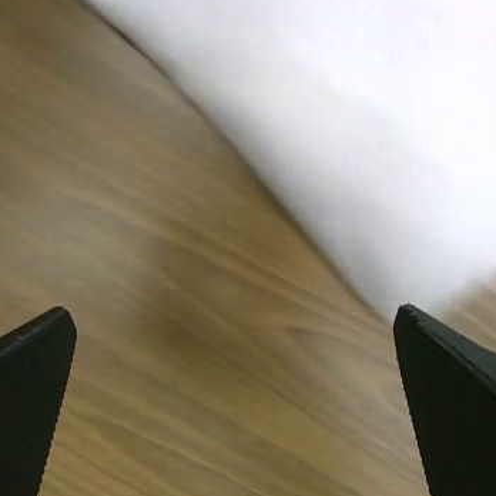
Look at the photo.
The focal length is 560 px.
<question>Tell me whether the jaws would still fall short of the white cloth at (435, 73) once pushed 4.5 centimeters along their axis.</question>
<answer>yes</answer>
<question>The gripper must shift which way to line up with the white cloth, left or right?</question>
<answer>right</answer>
